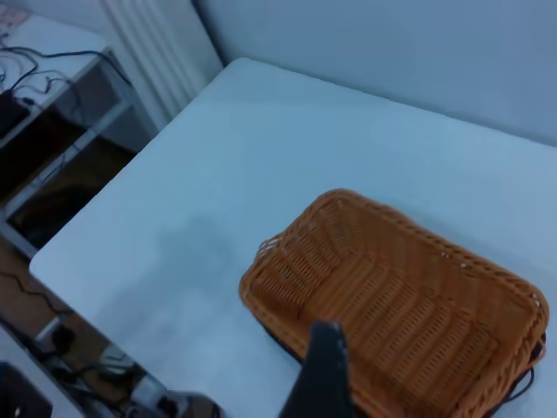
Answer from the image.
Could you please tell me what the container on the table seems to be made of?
It seems to be made of woven wicker or a wicker-like material.
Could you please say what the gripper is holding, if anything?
The gripper doesn't appear to be holding anything.
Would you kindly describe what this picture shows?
An empty brown woven basket sits on a white table against a pale wall, with a dark, blurry shape in the foreground and cables and another white surface off to the left.
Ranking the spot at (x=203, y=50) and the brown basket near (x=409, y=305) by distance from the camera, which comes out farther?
The spot at (x=203, y=50).
